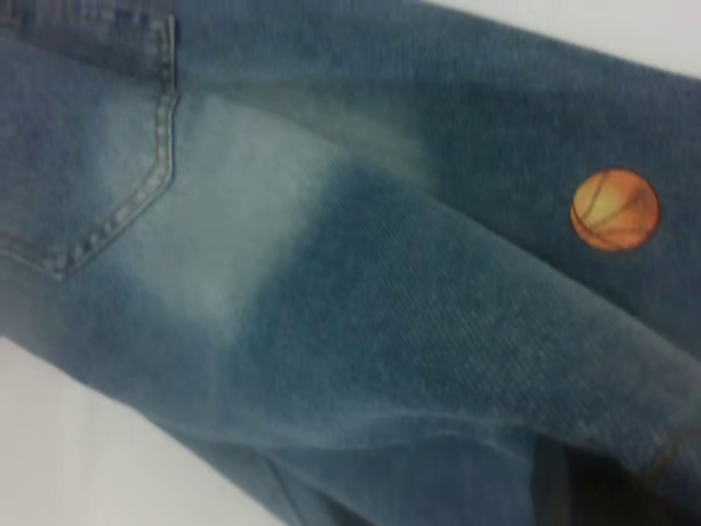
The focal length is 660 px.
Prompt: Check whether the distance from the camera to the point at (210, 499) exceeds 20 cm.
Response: yes

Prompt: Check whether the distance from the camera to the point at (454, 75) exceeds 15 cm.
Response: yes

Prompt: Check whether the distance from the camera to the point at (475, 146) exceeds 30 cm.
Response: no

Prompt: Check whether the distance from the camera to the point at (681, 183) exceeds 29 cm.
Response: no

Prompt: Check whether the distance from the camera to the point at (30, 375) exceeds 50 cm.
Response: no

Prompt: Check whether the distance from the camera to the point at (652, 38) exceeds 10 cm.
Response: yes

